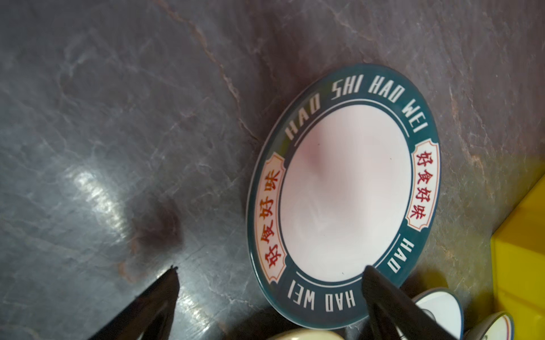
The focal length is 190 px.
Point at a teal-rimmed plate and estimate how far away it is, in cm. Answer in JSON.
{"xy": [343, 195], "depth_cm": 15.4}
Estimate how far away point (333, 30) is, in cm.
13.3
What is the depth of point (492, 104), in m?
0.23
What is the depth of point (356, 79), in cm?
12.7
